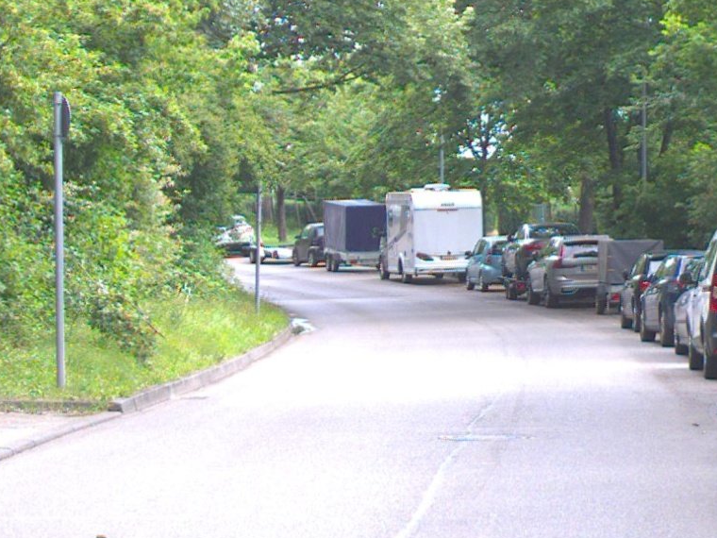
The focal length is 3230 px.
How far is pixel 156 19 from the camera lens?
37.8 meters

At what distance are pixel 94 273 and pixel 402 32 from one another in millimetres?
29957

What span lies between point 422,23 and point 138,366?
109 feet

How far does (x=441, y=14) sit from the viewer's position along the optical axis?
224 feet

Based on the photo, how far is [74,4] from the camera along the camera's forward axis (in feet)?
123

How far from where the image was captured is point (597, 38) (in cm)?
7207

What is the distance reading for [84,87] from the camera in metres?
33.0

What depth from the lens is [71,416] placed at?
1129 inches

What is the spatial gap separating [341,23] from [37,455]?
45.0 meters

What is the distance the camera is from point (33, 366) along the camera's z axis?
3161 centimetres

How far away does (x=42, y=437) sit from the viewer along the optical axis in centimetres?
2552

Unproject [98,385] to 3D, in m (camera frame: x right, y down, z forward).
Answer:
(-2.47, 1.10, 30.77)

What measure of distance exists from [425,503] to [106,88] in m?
15.1

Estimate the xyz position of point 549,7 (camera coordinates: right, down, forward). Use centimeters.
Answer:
(460, -626, 7768)

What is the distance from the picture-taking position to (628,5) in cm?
6807

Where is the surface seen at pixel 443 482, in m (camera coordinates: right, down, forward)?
(0.55, 1.37, 20.83)
